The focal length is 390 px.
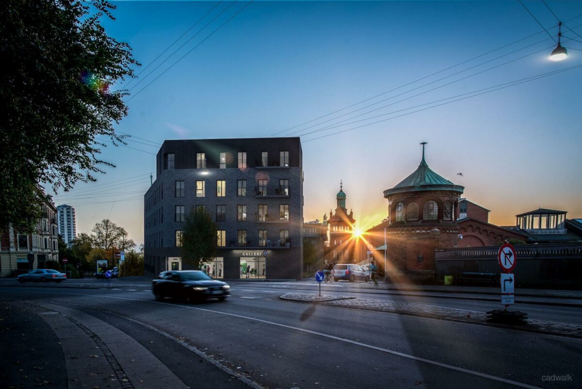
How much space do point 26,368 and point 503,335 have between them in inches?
393

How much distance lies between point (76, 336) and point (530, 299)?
1757cm

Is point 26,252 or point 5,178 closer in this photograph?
point 5,178

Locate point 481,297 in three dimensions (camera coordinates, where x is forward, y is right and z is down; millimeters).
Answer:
(17703, 8658, 4686)

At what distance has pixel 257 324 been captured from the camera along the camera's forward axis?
11359 millimetres

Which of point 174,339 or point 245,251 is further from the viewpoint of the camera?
point 245,251

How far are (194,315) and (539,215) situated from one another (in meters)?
61.9

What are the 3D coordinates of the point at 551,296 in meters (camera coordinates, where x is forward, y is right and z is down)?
(18.02, 12.01, 4.70)

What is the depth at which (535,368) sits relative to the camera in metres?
6.57

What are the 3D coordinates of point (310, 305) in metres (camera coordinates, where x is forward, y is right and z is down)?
(15.62, 0.77, 4.44)

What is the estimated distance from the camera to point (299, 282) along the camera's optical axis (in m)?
37.6

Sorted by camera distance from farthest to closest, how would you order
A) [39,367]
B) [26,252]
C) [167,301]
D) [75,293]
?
[26,252] > [75,293] > [167,301] > [39,367]

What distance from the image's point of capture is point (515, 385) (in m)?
5.79

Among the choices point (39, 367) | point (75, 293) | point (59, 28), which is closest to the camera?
point (39, 367)

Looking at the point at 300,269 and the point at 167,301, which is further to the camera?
the point at 300,269

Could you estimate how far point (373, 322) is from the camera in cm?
1122

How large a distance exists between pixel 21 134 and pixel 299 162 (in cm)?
4295

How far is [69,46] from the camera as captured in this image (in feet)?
32.7

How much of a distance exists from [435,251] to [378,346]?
2421 cm

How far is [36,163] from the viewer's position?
1101cm

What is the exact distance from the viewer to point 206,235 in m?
46.4

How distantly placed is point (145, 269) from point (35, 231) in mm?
50864

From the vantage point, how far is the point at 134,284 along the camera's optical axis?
34.3m
